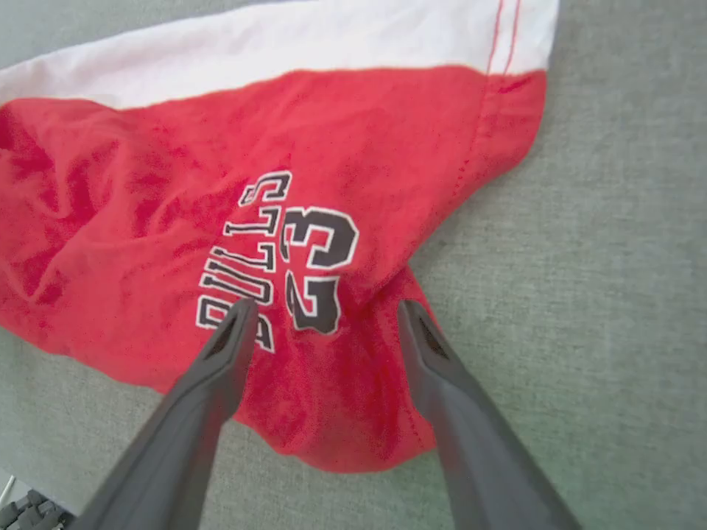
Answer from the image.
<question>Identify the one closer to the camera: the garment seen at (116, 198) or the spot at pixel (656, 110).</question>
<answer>Between the spot at pixel (656, 110) and the garment seen at (116, 198), the nearer to the camera turns out to be the spot at pixel (656, 110).</answer>
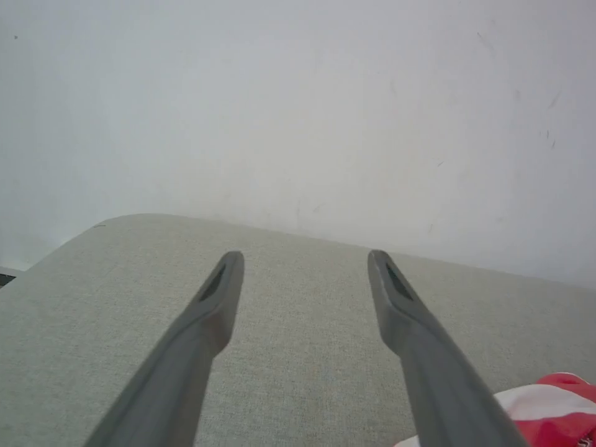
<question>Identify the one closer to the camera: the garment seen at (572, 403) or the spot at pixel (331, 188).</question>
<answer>Between the spot at pixel (331, 188) and the garment seen at (572, 403), the nearer to the camera turns out to be the garment seen at (572, 403).</answer>
